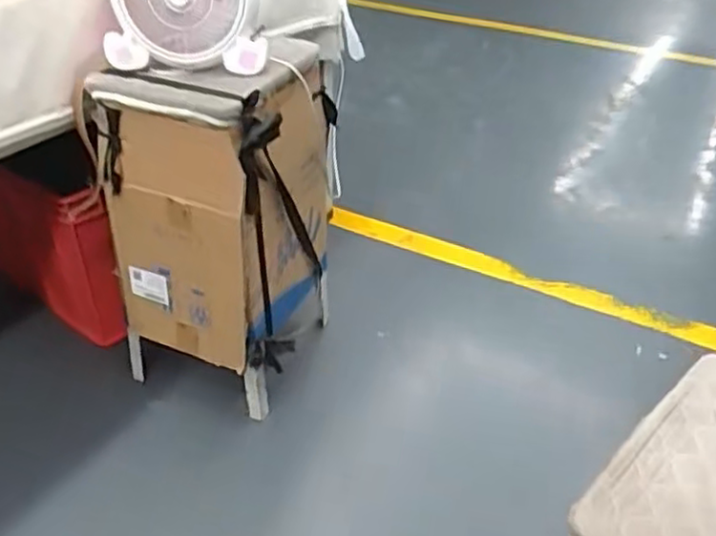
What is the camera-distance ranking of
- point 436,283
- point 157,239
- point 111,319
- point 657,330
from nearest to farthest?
1. point 157,239
2. point 111,319
3. point 657,330
4. point 436,283

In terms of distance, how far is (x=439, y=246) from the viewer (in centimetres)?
177.7

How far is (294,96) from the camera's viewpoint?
112.0 cm

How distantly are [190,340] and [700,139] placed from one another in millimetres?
2167

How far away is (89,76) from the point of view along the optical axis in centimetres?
99.8

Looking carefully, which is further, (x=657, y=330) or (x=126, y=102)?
(x=657, y=330)

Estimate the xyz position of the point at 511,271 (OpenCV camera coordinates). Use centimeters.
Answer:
(38.1, 0.8, 172.5)

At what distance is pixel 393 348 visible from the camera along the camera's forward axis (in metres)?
1.466

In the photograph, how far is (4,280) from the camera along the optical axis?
161.3cm

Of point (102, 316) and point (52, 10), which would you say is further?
point (102, 316)

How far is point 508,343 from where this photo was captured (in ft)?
5.655

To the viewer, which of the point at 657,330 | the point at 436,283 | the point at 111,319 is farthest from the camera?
the point at 436,283

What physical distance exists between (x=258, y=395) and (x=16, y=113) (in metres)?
0.601

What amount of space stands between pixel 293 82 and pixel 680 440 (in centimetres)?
75.5

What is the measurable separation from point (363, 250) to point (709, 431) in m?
1.213

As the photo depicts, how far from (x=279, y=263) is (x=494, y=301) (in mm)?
728

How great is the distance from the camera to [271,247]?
45.14 inches

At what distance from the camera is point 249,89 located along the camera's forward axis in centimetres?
103.2

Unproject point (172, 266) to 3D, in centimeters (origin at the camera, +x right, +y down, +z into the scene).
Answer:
(-29.9, -0.2, 111.6)

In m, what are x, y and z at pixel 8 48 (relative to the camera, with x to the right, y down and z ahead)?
(-0.476, -0.299, 0.943)

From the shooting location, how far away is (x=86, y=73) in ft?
3.286

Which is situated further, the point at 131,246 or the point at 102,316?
the point at 102,316

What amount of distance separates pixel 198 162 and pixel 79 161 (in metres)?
0.342
